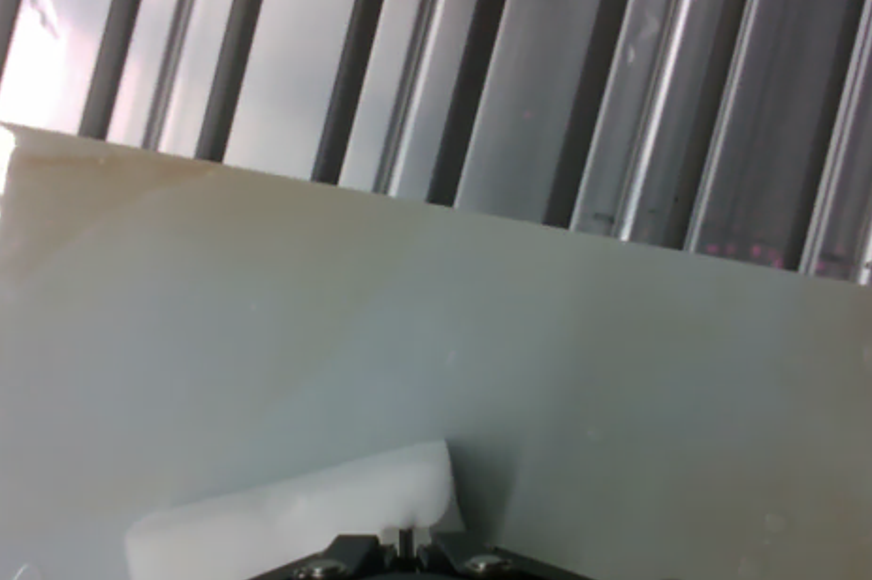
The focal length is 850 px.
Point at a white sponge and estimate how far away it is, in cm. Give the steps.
Location: (202, 545)
Endpoints: (128, 568), (450, 483)
Size in the image = √((450 − 128)² + (568 − 483)²) = 333 px
Real size ≈ 11.1 cm
Depth = focal length × real size / size in the image = 850 × 11.1 / 333 = 28.3 cm
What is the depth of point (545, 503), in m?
0.28
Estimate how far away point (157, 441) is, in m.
0.28
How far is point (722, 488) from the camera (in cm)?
28.0
